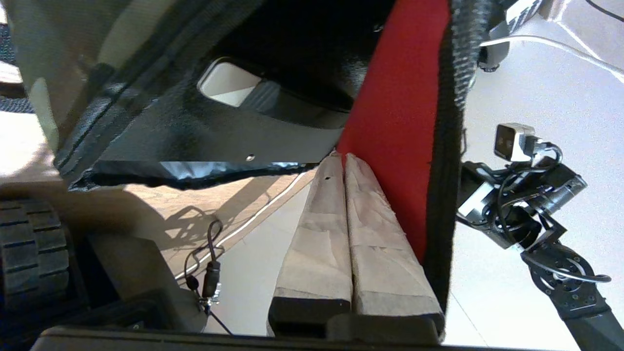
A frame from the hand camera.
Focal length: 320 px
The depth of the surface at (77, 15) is 14.6cm.
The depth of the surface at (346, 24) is 19.4cm.
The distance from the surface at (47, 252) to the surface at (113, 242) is 16.3cm.
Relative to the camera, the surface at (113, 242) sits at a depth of 49.9cm.
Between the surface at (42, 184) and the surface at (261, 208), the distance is 57.1cm.
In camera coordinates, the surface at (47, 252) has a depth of 34.0cm.
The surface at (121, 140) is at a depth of 17.6cm.
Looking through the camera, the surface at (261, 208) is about 92.0cm away.
